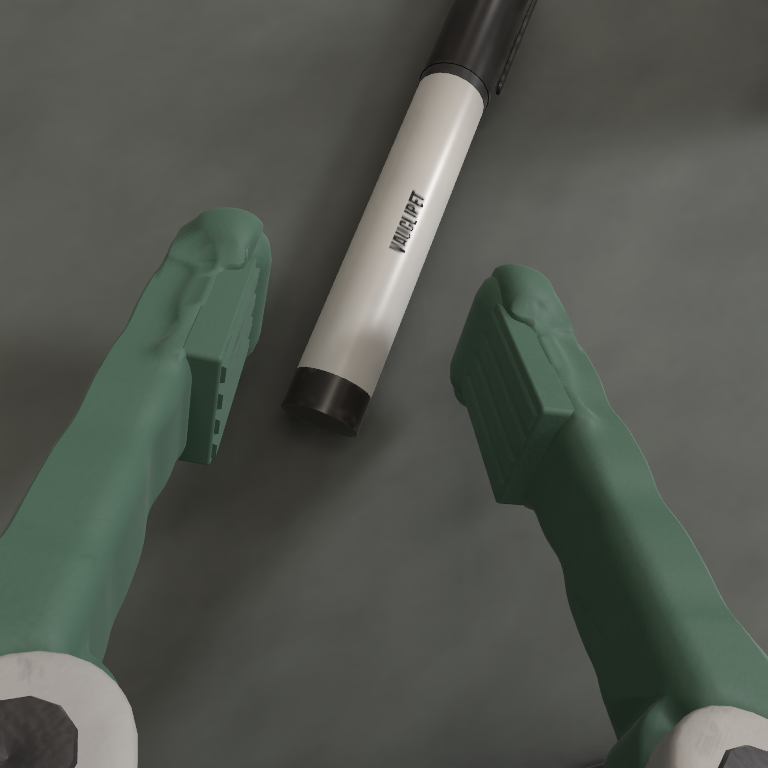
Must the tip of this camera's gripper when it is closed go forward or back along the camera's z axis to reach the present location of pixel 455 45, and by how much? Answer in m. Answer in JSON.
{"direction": "forward", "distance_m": 0.028}

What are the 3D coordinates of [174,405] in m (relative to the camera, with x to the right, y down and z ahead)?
(-0.028, 0.003, 0.091)

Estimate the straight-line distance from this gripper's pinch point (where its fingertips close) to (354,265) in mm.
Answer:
17

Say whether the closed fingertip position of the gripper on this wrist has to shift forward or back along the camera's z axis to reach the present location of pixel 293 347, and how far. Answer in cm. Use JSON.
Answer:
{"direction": "forward", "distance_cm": 2.1}

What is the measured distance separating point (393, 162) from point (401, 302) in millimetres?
33

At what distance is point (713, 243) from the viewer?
0.612 ft

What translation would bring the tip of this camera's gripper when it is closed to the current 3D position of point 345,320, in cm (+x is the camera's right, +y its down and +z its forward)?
(-0.4, 0.2, 0.7)

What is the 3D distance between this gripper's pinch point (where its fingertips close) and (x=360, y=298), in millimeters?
9

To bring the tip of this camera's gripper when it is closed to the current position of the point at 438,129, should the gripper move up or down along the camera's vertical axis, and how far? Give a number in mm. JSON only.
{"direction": "up", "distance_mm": 43}

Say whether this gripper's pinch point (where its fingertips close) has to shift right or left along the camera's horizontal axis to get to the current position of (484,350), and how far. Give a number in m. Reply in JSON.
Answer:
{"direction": "right", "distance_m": 0.022}

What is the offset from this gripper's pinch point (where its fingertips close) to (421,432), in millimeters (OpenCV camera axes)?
(12, 26, 22)

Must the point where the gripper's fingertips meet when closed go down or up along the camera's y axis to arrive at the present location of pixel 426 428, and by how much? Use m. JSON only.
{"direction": "down", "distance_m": 0.025}

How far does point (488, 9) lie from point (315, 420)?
0.107m

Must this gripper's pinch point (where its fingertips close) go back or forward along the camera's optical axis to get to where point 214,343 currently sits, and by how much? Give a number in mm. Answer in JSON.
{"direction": "back", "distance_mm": 38}

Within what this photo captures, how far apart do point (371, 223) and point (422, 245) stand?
0.012 metres

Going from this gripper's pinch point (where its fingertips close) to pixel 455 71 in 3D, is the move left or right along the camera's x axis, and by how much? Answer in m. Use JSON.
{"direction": "right", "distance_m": 0.020}

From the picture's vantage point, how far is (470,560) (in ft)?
0.502

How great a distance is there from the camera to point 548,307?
0.411 feet

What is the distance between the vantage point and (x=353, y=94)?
17.4 centimetres

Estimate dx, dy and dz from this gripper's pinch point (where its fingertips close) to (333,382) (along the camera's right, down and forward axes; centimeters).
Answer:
(-0.7, 1.4, 0.3)
